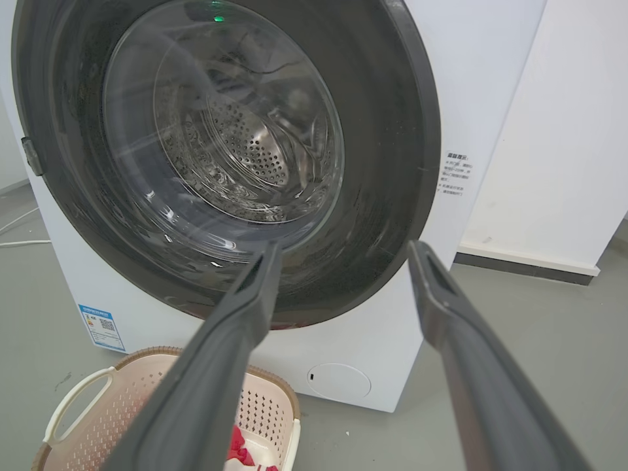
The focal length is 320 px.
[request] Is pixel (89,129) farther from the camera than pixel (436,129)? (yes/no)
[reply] yes
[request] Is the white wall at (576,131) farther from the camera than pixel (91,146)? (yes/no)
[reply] yes
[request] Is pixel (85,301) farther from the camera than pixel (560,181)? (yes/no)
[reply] no
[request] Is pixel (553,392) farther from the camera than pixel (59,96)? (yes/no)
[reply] yes
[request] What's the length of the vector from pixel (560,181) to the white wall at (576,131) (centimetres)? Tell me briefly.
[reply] Looks like 14.0 centimetres.
